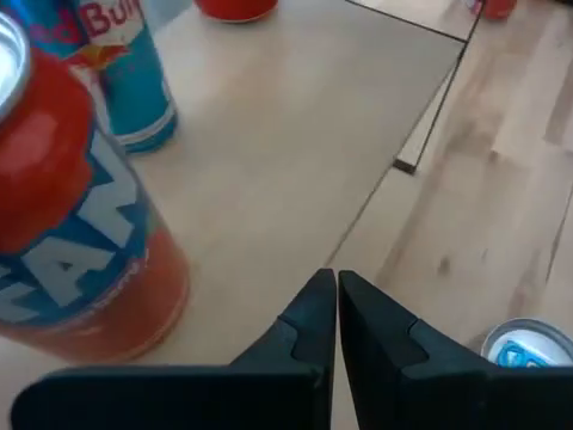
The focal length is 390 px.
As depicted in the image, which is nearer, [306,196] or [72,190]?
[72,190]

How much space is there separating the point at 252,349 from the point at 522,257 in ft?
1.163

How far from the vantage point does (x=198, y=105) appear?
0.795 feet

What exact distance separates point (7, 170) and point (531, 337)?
21.1 cm

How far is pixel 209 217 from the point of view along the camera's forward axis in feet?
0.661

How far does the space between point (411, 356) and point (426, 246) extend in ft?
1.015

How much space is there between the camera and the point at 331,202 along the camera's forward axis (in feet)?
0.673

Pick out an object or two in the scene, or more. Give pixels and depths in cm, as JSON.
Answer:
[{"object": "silver blue-topped can", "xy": [530, 346], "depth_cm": 17.6}, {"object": "orange-red Fanta can", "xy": [23, 227], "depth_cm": 8.0}]

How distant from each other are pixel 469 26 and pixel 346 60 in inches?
14.11

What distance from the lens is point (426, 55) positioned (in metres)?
0.264

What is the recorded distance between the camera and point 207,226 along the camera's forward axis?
199 mm

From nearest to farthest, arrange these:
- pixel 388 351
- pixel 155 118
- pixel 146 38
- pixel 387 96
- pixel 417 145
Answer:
pixel 388 351 < pixel 146 38 < pixel 155 118 < pixel 387 96 < pixel 417 145

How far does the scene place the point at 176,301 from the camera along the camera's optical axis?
16.5 centimetres

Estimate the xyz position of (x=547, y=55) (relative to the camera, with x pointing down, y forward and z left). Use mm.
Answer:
(-204, 480, -334)

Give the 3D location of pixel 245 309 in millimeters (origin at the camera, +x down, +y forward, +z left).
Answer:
(43, 177, 19)

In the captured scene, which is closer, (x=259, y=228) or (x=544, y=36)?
(x=259, y=228)

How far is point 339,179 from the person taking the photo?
21.2cm

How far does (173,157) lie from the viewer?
22.2cm
